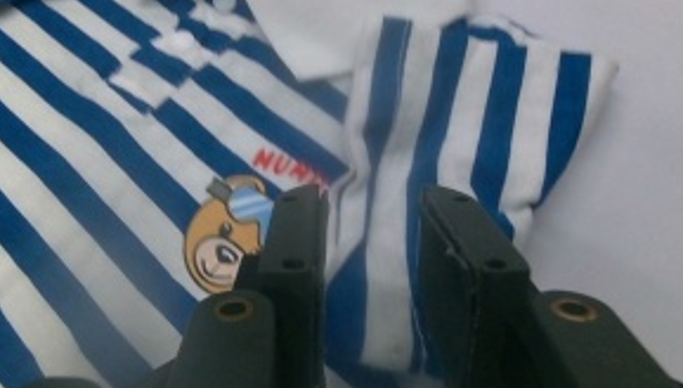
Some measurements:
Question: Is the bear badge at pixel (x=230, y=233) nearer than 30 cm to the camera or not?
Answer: yes

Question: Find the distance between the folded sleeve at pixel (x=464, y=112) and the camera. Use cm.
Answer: about 15.6 cm

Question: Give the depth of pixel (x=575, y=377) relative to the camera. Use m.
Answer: about 0.054 m

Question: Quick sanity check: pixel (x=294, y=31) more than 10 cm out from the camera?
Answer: yes

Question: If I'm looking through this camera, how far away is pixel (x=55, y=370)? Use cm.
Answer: about 12.2 cm

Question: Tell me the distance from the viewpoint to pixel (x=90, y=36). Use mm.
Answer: about 181 mm

